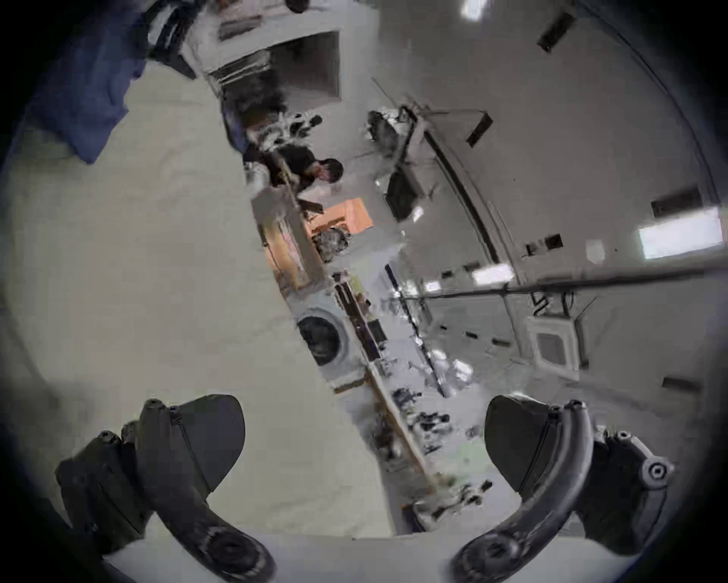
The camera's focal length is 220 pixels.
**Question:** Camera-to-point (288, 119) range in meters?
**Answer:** 2.76 metres.

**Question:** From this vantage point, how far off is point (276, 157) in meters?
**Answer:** 1.47 metres.

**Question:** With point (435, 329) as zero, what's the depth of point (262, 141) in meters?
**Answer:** -6.18 metres.

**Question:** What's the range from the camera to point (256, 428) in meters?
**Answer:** 0.31 metres.

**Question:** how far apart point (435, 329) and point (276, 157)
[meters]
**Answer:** 9.04 metres.

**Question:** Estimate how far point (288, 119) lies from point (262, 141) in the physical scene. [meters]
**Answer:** 0.62 metres.

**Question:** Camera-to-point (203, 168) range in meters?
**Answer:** 0.45 metres.

